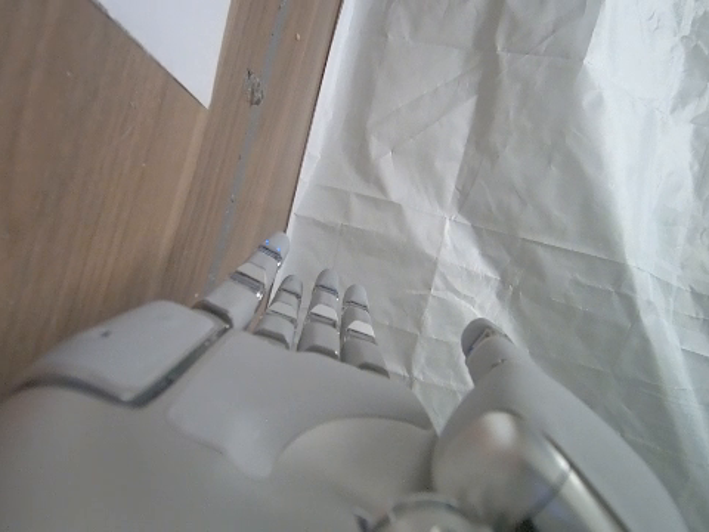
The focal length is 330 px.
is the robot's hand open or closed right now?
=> open
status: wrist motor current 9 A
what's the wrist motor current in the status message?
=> the wrist motor current is 9 A.
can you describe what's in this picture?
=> a pale grey robot hand reaches in from the bottom of the view, with its fingers pointing up and away. behind it there's a large crumpled white sheet on the right and a brown wood-grain surface on the left. a bit of something flat and white also shows at the top left.
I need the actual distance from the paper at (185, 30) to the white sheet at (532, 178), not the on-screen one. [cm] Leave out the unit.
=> 50.4
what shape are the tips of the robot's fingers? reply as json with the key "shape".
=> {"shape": "rounded"}
